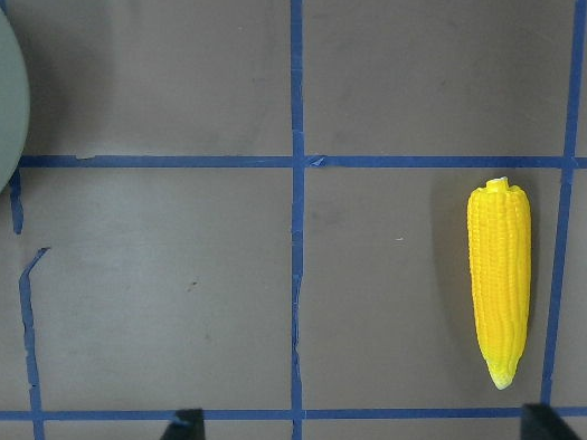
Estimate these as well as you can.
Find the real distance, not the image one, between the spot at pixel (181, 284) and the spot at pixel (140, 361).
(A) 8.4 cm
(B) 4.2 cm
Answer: (A) 8.4 cm
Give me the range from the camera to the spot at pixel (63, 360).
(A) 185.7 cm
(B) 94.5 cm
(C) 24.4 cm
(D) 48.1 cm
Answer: (D) 48.1 cm
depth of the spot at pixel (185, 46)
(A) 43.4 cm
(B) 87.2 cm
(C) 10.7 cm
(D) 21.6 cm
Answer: (A) 43.4 cm
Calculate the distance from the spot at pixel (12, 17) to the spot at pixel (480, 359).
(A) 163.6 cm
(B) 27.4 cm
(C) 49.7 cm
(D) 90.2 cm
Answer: (C) 49.7 cm
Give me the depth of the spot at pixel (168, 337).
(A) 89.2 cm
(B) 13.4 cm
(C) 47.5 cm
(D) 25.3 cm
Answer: (C) 47.5 cm
